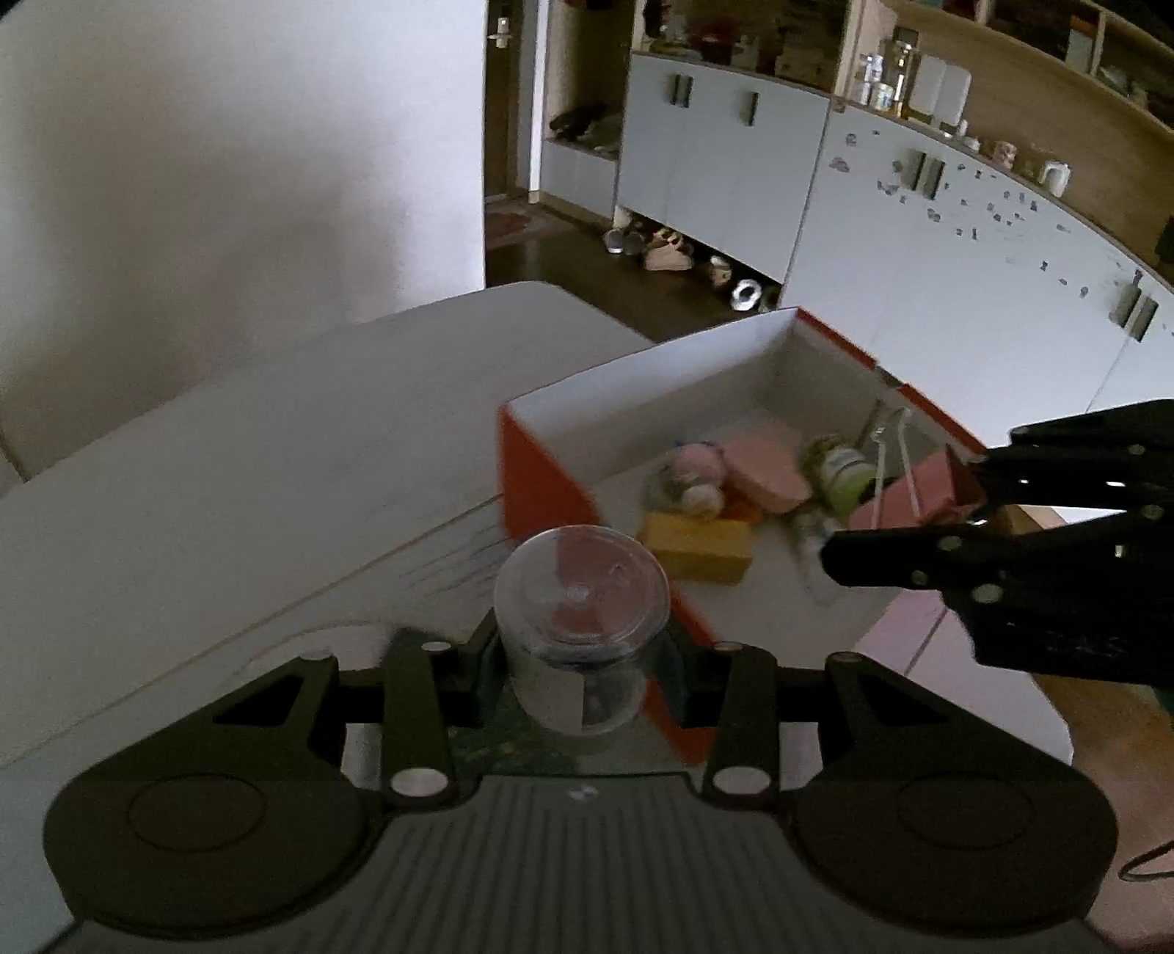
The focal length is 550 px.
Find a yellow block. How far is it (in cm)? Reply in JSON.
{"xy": [711, 551], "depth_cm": 34.1}
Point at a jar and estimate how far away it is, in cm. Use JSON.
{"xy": [580, 597], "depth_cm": 12.0}
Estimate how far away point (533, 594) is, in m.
0.120
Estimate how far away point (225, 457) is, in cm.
40.8
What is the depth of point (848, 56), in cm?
125.8
